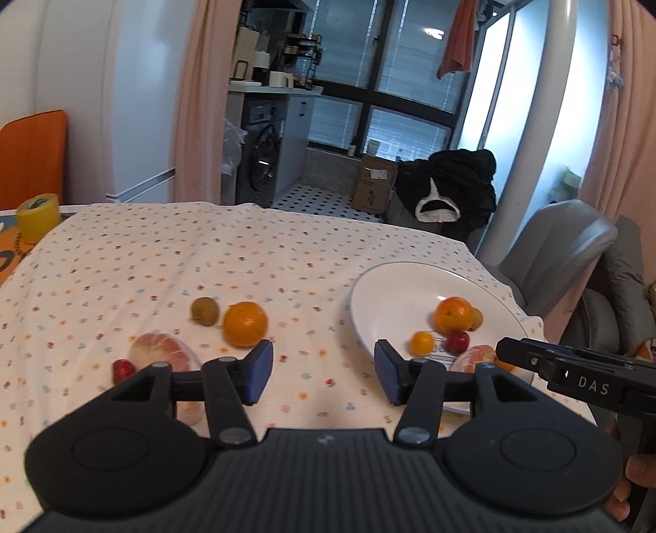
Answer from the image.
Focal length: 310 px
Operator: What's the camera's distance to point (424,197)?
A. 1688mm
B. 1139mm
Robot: B
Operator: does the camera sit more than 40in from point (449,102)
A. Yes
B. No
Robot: A
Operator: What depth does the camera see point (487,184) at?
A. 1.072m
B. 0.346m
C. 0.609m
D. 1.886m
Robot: A
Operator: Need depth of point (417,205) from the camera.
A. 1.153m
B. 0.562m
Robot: A
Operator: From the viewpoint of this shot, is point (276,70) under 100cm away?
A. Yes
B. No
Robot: B
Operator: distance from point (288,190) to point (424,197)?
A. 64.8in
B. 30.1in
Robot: A
